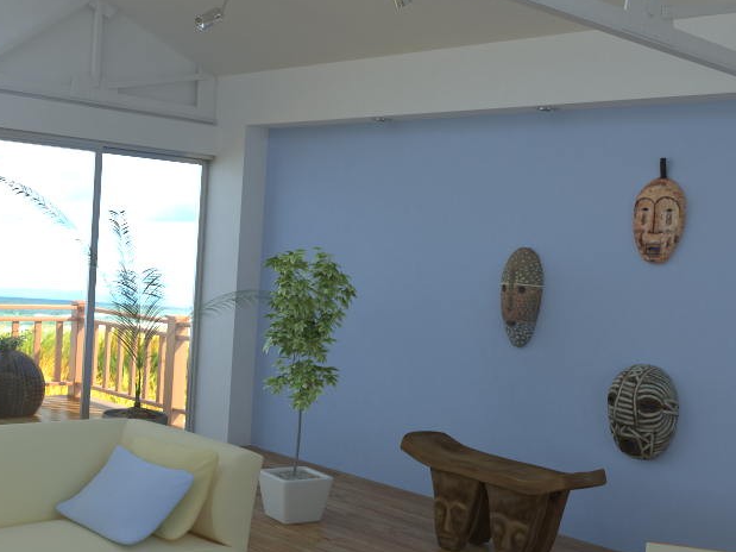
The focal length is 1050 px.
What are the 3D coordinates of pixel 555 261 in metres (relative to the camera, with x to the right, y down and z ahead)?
(0.98, -0.08, 5.55)

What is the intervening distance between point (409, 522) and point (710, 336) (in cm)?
180

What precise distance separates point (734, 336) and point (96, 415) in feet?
13.5

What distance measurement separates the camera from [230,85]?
727 cm

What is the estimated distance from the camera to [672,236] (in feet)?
16.5

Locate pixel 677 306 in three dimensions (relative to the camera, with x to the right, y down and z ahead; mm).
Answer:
(1472, 145, 5054)

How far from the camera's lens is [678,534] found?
501cm

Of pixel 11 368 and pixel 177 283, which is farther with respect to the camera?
pixel 177 283

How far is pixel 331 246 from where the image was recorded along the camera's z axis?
22.3ft

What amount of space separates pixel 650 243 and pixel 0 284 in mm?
3809

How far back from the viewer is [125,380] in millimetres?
7076

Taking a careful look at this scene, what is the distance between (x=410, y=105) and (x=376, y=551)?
2533 millimetres

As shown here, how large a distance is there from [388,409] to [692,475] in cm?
200

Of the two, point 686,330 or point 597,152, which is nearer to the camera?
point 686,330

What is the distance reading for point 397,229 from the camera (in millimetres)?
6374

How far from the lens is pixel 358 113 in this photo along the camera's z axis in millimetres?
6355

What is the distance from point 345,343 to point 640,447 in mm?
2212

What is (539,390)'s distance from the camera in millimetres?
5605

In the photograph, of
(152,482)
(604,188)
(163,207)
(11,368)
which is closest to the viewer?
(152,482)

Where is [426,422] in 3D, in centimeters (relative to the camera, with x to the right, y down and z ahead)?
(34, 86, 617)

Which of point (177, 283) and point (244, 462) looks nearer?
point (244, 462)

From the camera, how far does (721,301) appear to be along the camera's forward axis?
490cm

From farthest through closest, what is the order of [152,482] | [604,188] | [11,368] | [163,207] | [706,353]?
1. [163,207]
2. [11,368]
3. [604,188]
4. [706,353]
5. [152,482]
